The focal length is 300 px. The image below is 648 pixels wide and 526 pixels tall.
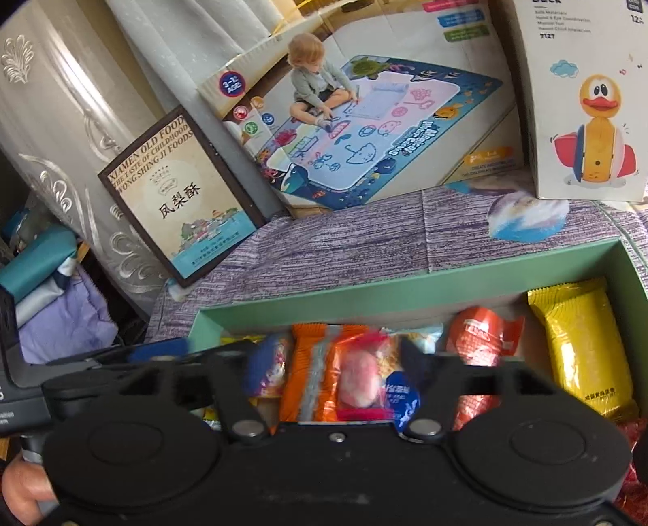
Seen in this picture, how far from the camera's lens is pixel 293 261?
35.1cm

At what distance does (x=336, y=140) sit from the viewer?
30.6 centimetres

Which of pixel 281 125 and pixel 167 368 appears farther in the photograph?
pixel 281 125

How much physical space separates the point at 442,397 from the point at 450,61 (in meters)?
0.280

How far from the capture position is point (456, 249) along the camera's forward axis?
0.267 metres

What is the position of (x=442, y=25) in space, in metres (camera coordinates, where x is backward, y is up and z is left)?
(-0.189, 0.214, -0.095)

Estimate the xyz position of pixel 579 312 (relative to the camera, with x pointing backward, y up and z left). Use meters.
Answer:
(-0.155, -0.031, -0.168)

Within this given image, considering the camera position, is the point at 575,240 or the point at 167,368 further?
the point at 575,240

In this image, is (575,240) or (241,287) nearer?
(575,240)

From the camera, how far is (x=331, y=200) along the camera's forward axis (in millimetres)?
379

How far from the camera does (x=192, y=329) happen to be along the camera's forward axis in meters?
0.276

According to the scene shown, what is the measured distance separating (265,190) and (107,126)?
0.281m

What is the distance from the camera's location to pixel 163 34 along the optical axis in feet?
0.741

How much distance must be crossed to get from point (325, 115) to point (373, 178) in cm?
9.5

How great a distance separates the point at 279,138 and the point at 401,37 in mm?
173

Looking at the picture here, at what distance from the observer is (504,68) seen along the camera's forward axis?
0.676ft

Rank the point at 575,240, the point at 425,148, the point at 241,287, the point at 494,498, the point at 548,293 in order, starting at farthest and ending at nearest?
the point at 241,287 > the point at 425,148 > the point at 575,240 > the point at 548,293 > the point at 494,498

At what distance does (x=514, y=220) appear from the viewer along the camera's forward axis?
25.4cm

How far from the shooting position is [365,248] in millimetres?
319

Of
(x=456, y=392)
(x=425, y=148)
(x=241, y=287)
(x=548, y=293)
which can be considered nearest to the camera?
(x=456, y=392)

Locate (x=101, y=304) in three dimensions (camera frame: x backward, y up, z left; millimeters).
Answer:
(-321, -52, 321)

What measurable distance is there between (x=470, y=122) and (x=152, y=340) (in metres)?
0.469

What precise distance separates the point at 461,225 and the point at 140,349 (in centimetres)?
31.3
